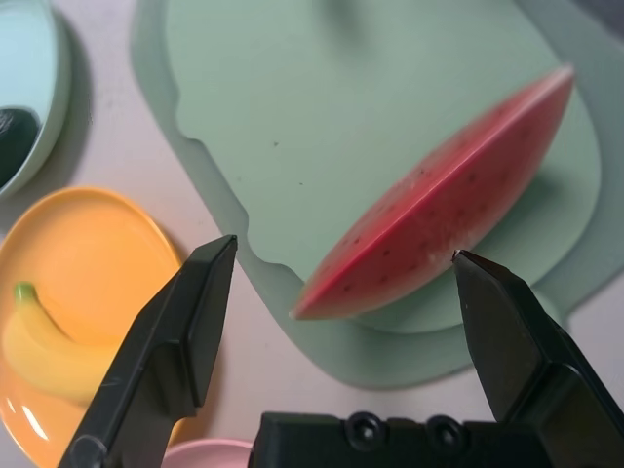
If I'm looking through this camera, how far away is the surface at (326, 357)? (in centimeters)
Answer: The surface at (326, 357) sits about 21.9cm away.
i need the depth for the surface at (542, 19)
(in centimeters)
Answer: It's roughly 18.7cm from the lens.
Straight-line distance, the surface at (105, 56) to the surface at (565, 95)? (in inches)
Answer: Somewhere around 12.1in.
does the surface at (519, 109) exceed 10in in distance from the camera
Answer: no
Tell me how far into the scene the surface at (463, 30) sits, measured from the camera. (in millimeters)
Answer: I'd estimate 200mm.
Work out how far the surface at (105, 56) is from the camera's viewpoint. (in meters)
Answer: I'd estimate 0.293m.
